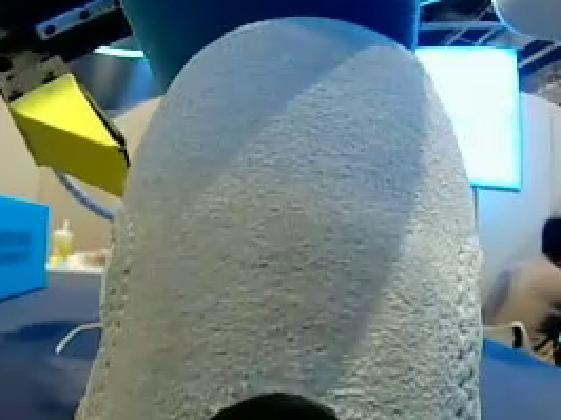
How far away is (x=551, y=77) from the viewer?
3.662 m

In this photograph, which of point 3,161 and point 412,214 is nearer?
point 412,214

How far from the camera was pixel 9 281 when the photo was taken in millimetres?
527

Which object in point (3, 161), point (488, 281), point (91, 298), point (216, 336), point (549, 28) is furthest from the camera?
point (3, 161)

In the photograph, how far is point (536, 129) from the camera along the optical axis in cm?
228.3

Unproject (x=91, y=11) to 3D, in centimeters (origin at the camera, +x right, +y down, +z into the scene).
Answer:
(-7.3, -8.3, 15.7)

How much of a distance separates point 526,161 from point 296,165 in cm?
256.7

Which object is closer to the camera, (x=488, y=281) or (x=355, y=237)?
(x=355, y=237)

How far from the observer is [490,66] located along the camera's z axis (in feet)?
5.715

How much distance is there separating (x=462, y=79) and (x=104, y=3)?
1.920 m

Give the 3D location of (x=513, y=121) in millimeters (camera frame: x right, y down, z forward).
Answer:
(966, -410, 1674)

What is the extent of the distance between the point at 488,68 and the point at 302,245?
2017mm

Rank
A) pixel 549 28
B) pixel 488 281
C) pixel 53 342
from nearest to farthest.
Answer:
pixel 53 342, pixel 549 28, pixel 488 281

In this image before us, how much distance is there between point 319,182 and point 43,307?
0.532 meters

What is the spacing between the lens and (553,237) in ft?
5.821

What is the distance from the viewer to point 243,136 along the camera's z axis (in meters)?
0.069

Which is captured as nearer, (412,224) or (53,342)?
(412,224)

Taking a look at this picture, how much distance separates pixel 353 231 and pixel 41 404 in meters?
0.223

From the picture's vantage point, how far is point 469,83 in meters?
1.778

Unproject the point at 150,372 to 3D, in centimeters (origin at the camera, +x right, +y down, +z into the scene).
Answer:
(-1.8, 2.2, 5.7)

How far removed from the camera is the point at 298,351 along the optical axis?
5.6cm

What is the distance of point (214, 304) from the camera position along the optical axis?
2.32 inches

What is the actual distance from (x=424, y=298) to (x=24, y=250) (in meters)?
0.653
